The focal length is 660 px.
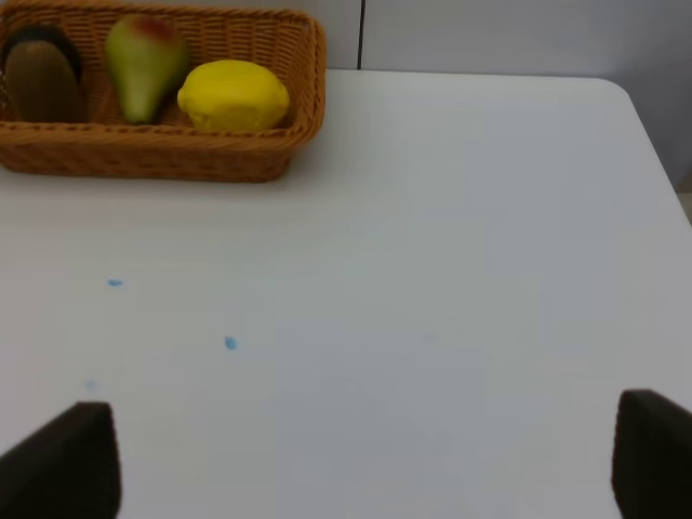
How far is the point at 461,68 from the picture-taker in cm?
67.4

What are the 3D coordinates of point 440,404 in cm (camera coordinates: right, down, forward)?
(5.9, 9.2, 42.3)

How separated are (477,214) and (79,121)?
33.5 centimetres

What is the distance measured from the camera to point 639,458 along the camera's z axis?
0.110m

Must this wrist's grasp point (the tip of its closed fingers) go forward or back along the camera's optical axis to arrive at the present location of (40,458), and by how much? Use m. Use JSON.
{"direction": "back", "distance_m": 0.025}

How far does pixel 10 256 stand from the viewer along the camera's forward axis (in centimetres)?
48.1

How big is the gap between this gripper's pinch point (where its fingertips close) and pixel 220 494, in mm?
286

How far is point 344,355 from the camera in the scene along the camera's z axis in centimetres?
44.4

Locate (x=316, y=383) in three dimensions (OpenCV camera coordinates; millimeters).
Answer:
(-21, 80, 428)

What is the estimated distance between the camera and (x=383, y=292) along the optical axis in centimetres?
48.2

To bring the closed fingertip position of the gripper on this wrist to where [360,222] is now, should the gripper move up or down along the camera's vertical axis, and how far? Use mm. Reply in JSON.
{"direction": "up", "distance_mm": 61}

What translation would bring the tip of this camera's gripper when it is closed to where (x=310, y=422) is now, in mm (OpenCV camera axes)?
(-26, 70, 289)

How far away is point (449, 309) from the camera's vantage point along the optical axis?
475 mm

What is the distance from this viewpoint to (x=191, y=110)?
1.732ft

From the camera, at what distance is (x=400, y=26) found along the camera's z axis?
2.094 ft

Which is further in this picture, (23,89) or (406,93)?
(406,93)

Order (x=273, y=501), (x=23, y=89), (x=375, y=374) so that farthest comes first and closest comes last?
1. (x=23, y=89)
2. (x=375, y=374)
3. (x=273, y=501)

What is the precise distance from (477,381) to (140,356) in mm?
222

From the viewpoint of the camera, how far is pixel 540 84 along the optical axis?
67.3cm

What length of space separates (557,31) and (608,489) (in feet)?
1.446

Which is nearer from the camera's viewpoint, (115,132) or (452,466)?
(452,466)

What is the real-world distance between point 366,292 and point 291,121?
0.176 metres

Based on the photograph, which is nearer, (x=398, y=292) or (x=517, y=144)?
(x=398, y=292)

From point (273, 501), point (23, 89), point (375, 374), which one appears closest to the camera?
point (273, 501)

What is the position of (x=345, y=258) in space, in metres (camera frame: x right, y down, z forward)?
(-0.003, -0.001, 0.501)

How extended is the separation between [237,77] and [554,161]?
0.287m
